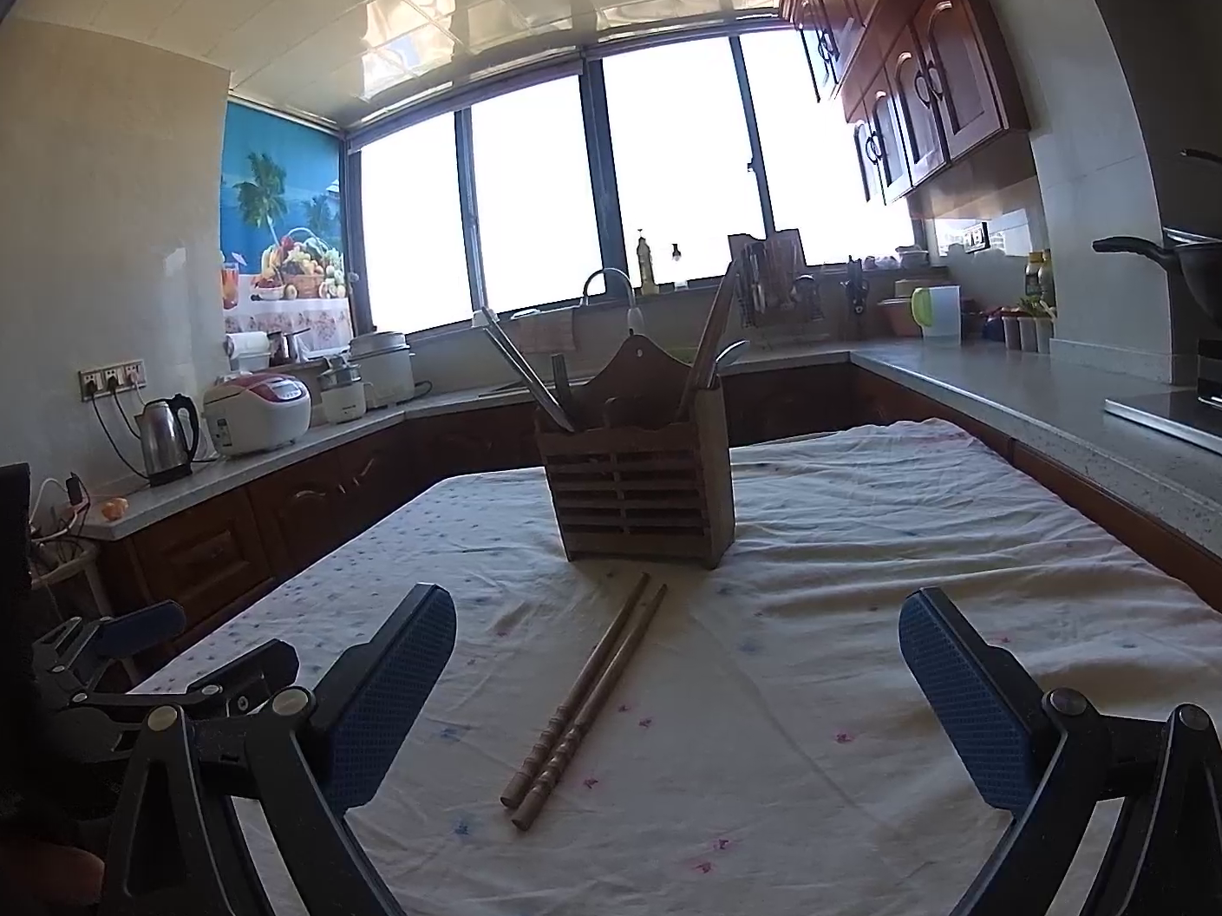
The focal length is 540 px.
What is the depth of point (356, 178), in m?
2.189
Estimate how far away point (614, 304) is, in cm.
202.7
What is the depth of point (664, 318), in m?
2.011
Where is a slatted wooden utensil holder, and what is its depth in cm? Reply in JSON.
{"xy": [641, 486], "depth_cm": 42.2}
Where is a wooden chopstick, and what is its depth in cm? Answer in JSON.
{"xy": [578, 693], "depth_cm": 26.9}
